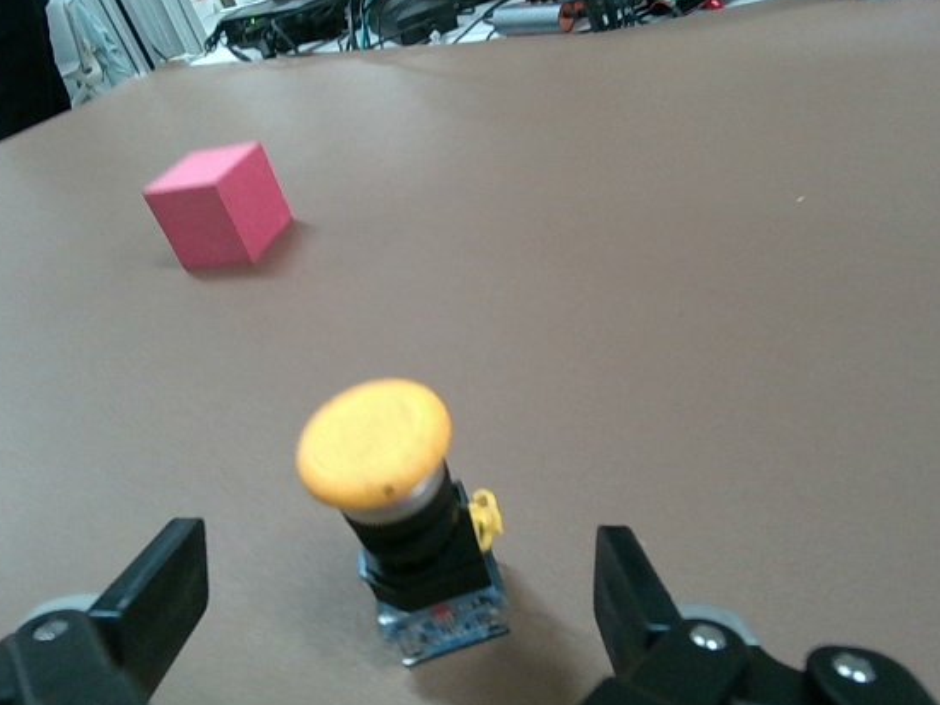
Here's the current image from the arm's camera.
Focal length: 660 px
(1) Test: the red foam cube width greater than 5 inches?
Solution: no
